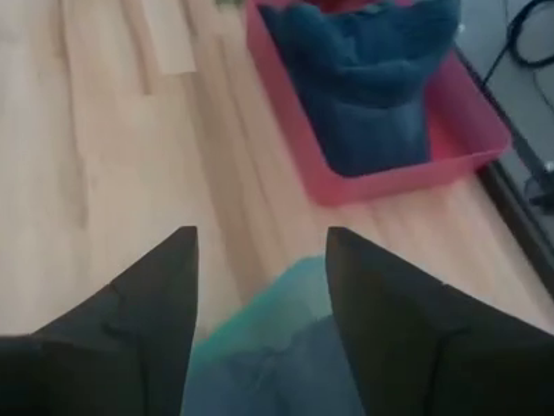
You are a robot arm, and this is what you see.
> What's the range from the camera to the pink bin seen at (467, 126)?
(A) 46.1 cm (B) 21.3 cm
(A)
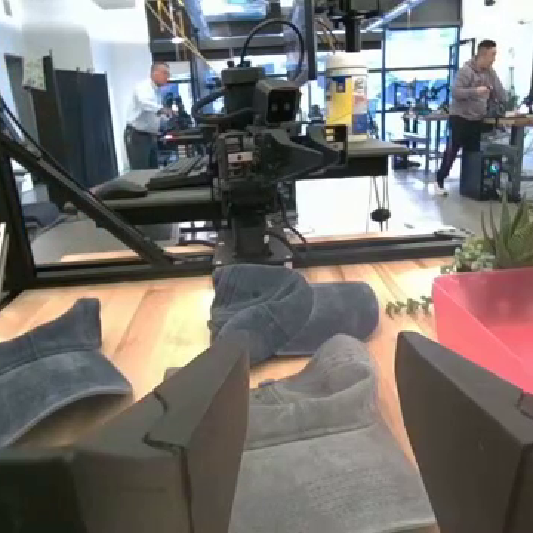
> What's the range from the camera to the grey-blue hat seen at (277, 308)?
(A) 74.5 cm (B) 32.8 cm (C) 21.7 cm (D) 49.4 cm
(D)
